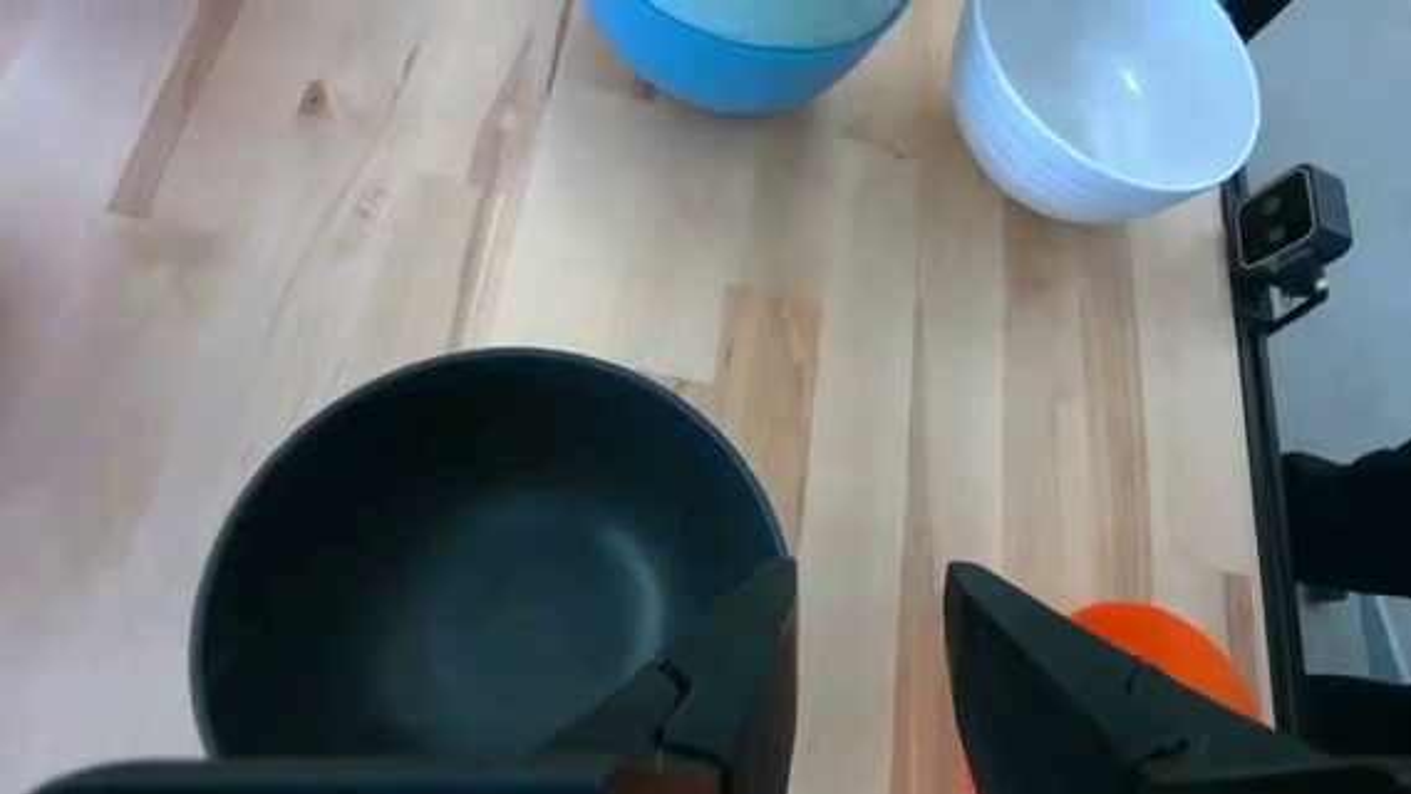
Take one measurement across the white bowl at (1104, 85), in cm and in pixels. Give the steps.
True size ≈ 14.5 cm
Opposite edges: (955, 111), (1258, 111)
Size in the image = 1258 − 955 = 303 px
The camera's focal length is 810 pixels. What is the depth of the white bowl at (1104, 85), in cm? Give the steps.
Distance from the camera = focal length × true size / size in the image = 810 × 14.5 / 303 = 38.8 cm
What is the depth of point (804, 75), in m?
0.316
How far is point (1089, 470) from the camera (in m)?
0.371
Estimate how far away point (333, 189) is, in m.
0.304
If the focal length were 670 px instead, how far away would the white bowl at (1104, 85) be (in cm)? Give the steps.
Distance from the camera = focal length × true size / size in the image = 670 × 14.5 / 303 = 32.1 cm
